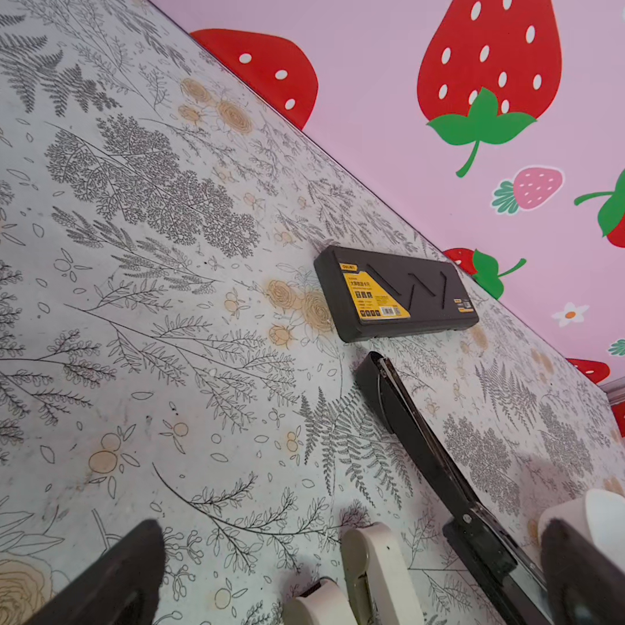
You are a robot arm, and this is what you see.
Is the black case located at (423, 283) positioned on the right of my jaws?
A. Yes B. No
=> A. Yes
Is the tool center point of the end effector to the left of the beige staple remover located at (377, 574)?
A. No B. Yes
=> B. Yes
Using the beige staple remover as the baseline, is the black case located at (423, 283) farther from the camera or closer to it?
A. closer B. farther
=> B. farther
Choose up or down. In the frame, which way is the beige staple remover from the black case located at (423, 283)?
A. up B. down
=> B. down
